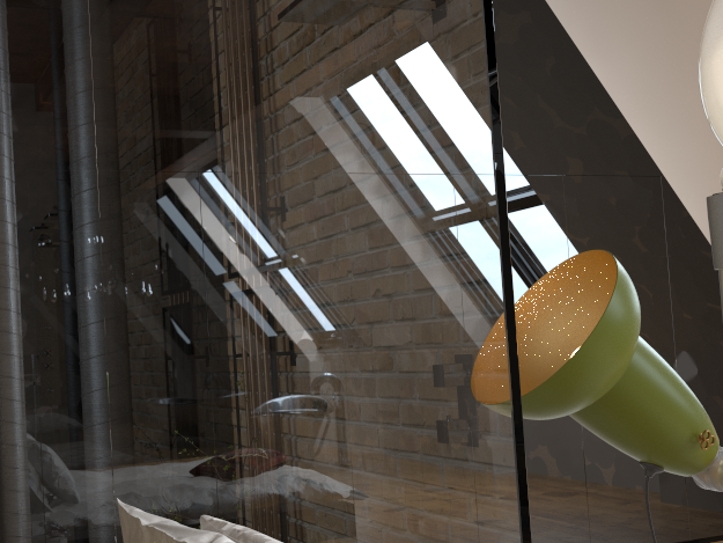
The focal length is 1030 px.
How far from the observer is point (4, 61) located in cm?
327

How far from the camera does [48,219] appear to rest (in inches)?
103

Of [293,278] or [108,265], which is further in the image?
[108,265]

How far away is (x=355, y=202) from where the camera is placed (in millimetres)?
1001

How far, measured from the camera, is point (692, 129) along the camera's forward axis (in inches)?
212

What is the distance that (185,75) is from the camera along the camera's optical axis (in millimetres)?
1491

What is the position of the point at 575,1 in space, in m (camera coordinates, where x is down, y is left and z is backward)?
(-1.39, -1.10, -5.36)

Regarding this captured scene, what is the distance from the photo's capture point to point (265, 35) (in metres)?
1.20

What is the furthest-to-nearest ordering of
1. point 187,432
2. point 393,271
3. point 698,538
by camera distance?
point 698,538, point 187,432, point 393,271

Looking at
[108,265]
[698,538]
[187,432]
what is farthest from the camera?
[698,538]

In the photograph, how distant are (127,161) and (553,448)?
3887mm

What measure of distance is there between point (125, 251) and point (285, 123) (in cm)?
80

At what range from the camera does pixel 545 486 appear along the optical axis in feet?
17.2

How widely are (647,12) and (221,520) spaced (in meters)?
4.31

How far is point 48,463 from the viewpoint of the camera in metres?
2.74

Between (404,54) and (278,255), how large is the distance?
35 centimetres

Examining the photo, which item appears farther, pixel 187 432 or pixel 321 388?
pixel 187 432

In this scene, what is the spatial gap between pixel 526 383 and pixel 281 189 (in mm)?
356

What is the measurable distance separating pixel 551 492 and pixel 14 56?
11.4ft

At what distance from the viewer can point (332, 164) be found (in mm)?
1047

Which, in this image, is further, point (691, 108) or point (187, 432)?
point (691, 108)

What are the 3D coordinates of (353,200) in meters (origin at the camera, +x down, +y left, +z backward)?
(-0.07, 0.01, -1.01)

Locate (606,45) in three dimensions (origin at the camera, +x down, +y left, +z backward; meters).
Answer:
(-1.17, -1.27, -5.42)
